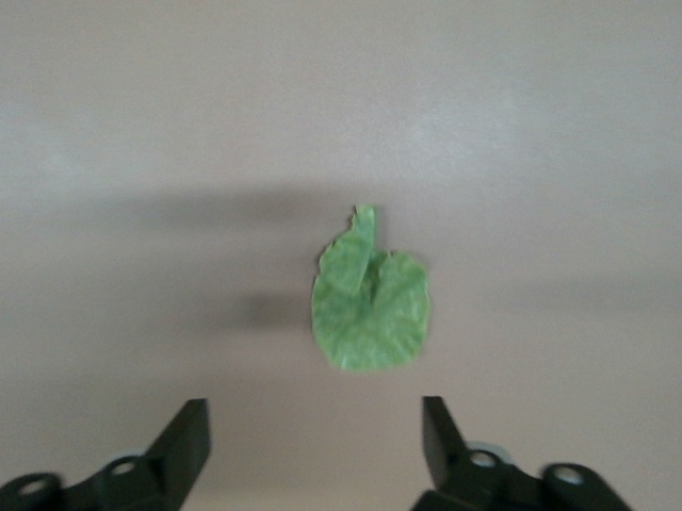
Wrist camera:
How far does the leaf at <370, 292> lie from the point of view of this shot?
=> about 36 centimetres
how long the leaf at <370, 292> in real life
=> about 15 centimetres
Does the leaf at <370, 292> fit in 6.6 centimetres of space side to side?
=> no
